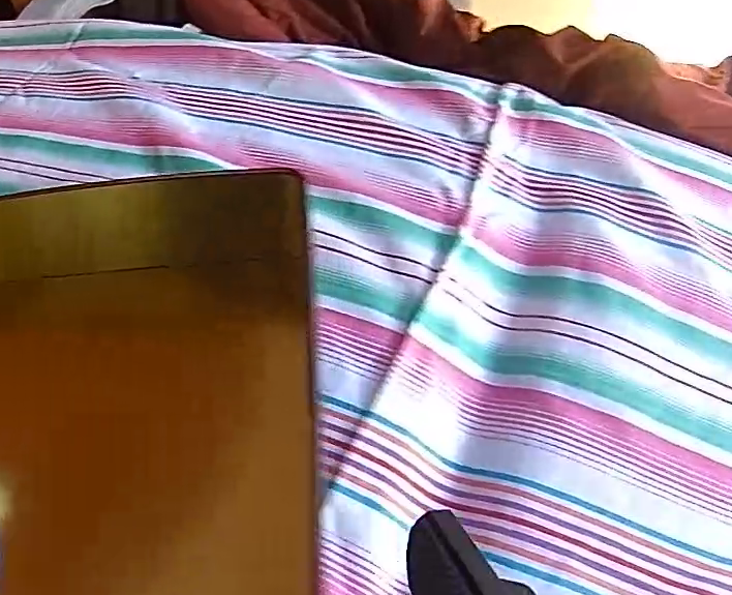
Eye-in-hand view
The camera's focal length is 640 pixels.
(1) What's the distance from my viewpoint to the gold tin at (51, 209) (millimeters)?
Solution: 256
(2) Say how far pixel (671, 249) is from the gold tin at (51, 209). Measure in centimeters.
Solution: 30.0
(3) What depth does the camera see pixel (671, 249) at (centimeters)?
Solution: 29.8
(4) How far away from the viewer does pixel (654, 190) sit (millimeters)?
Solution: 321
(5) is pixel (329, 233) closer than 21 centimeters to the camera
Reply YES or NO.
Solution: NO
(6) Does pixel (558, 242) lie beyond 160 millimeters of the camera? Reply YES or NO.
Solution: YES
